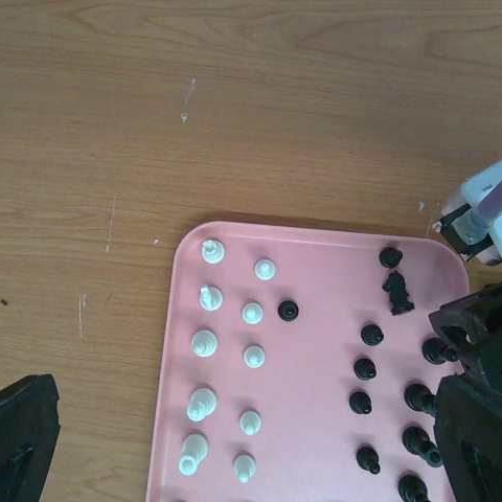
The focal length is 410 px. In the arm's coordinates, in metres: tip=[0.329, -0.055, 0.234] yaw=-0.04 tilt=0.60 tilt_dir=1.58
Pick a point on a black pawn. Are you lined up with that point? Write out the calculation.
Black pawn: pixel (367, 457)
Going straight down, the gripper lands at: (256, 346)
Offset right in the image ≈ 0.078 m
Offset up in the image ≈ -0.078 m
Image right, in the arm's axes = (cos(yaw), sin(yaw)) = (cos(-0.04), sin(-0.04)) = (0.999, -0.040)
Image up, in the arm's axes = (-sin(yaw), cos(yaw)) = (0.040, 0.999)
Move = offset right × image right + offset up × image up = 0.078 × (0.999, -0.040) + (-0.078) × (0.040, 0.999) = (0.075, -0.081) m
Target = tip + move = (0.329, -0.055) + (0.075, -0.081) = (0.404, -0.136) m
Length of the move = √(0.075² + (-0.081)²) = 0.110 m
Lined up (within 0.02 m)? 0.110 ≥ 0.02, so no
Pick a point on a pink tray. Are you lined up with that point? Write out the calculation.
Pink tray: pixel (304, 447)
Going straight down, the gripper lands at: (256, 346)
Offset right in the image ≈ 0.035 m
Offset up in the image ≈ -0.073 m
Image right, in the arm's axes = (cos(yaw), sin(yaw)) = (cos(-0.04), sin(-0.04)) = (0.999, -0.040)
Image up, in the arm's axes = (-sin(yaw), cos(yaw)) = (0.040, 0.999)
Move = offset right × image right + offset up × image up = 0.035 × (0.999, -0.040) + (-0.073) × (0.040, 0.999) = (0.032, -0.074) m
Target = tip + move = (0.329, -0.055) + (0.032, -0.074) = (0.361, -0.129) m
Length of the move = √(0.032² + (-0.074)²) = 0.081 m
Lined up (within 0.02 m)? 0.081 ≥ 0.02, so no
